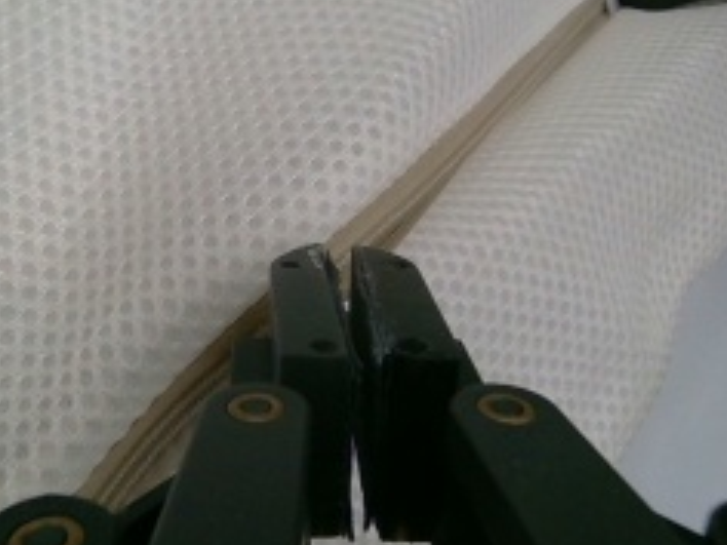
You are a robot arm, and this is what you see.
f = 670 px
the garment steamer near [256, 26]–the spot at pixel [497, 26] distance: not in frame
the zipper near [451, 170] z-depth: 17.5 centimeters
